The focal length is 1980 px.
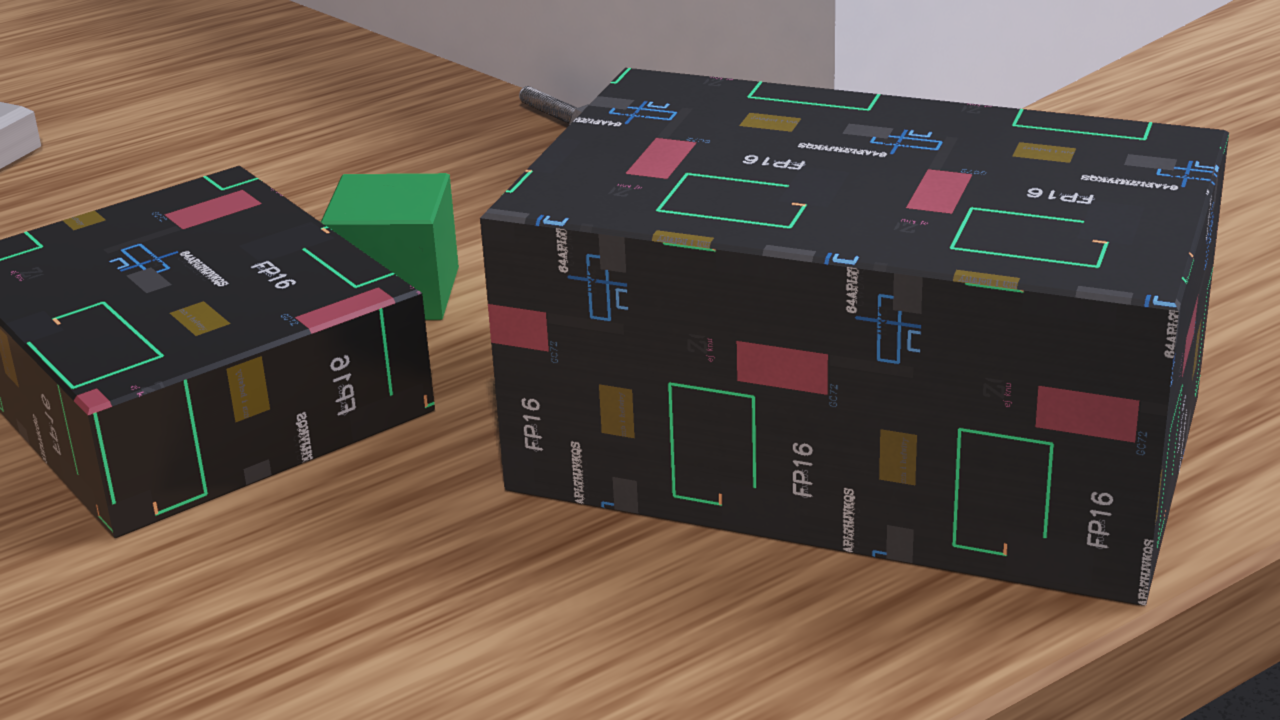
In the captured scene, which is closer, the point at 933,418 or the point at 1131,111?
the point at 933,418

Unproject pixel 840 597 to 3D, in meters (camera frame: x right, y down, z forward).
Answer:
(0.035, 0.042, 0.350)

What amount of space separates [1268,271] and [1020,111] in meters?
0.099

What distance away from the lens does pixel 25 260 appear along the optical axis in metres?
0.413

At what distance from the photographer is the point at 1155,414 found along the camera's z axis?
1.064 ft

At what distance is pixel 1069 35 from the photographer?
0.535 meters

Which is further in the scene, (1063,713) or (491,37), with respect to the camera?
(491,37)

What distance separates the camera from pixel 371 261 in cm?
40.6

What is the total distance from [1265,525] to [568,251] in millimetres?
137

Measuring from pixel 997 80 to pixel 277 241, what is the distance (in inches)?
8.02

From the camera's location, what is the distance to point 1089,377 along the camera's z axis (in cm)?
32.5

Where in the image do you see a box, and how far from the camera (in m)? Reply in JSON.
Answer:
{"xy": [860, 323], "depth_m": 0.336}

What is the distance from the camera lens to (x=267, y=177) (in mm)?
512

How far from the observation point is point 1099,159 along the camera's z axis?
36.1cm

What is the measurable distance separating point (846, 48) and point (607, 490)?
0.481ft

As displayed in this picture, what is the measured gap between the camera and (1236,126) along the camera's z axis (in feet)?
1.690

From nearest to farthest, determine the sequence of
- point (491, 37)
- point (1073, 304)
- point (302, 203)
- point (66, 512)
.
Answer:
point (1073, 304), point (66, 512), point (302, 203), point (491, 37)

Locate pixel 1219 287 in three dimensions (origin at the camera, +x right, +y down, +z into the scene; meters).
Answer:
(0.129, -0.016, 0.441)
